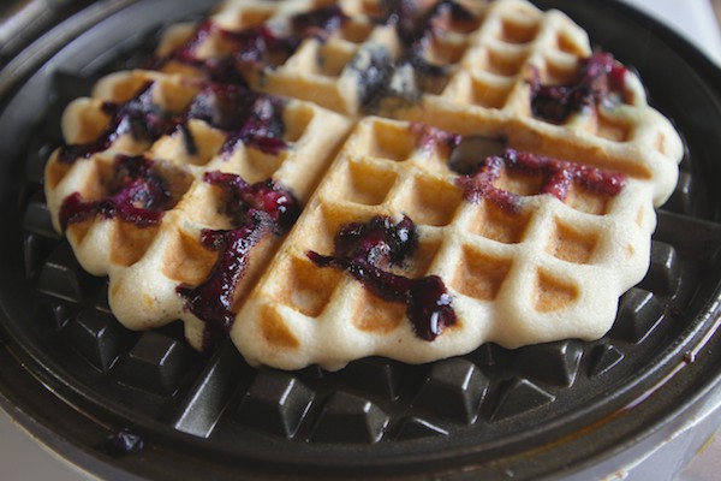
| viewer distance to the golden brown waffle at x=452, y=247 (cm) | 30.0 |
